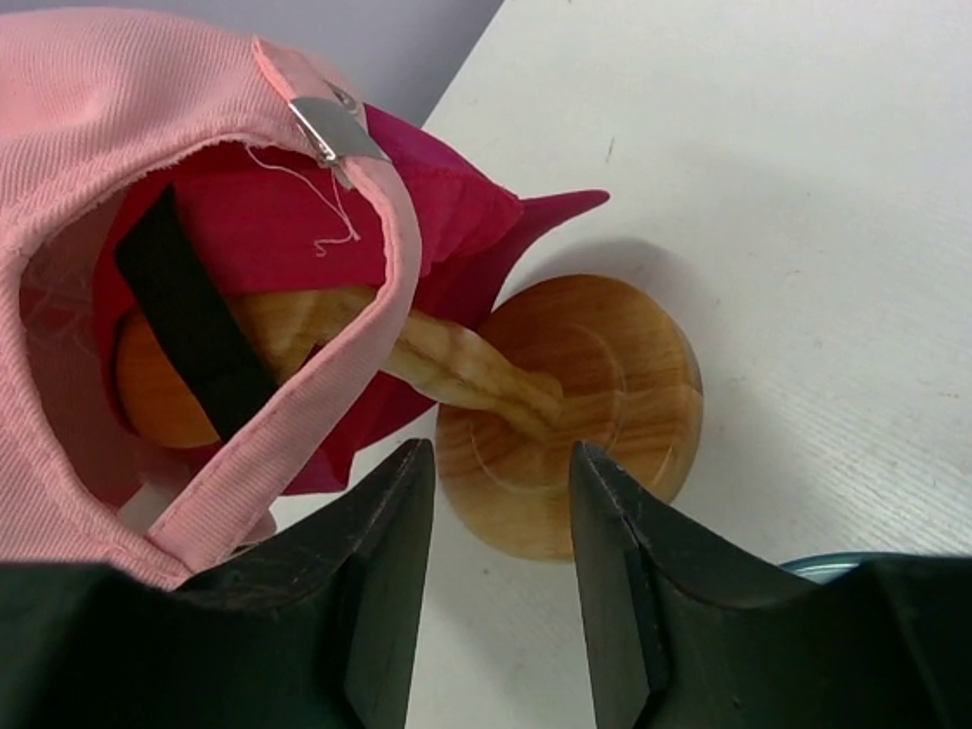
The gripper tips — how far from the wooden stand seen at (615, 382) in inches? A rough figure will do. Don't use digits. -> eight inches
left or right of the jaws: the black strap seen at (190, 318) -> left
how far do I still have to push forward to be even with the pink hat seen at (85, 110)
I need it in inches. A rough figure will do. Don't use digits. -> two inches
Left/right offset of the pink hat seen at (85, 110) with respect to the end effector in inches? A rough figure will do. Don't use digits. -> three inches to the left
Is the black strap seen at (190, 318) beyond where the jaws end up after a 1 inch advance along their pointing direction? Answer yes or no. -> yes
